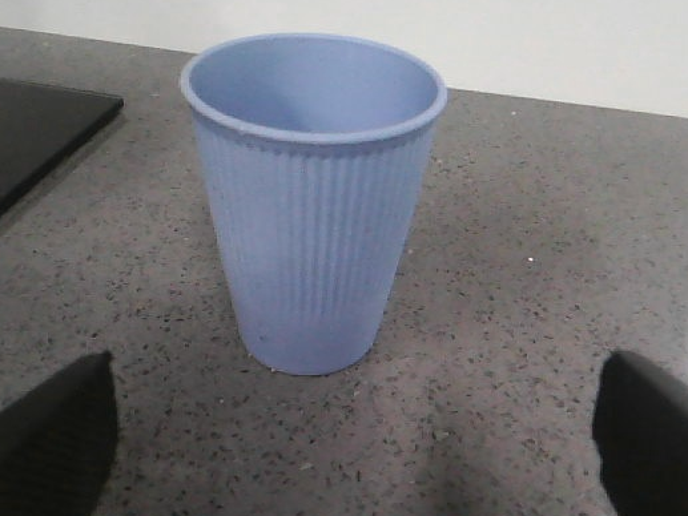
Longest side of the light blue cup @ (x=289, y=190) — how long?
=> 11.5 cm
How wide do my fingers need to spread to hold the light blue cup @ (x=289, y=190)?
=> 6.9 cm
